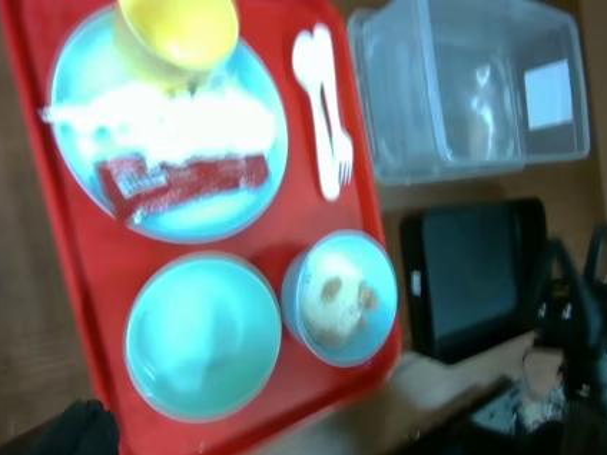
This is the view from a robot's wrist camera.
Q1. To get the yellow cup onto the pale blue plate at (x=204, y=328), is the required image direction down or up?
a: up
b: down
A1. b

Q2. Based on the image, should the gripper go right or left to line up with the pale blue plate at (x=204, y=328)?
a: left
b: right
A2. a

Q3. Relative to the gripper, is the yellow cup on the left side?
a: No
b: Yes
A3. b

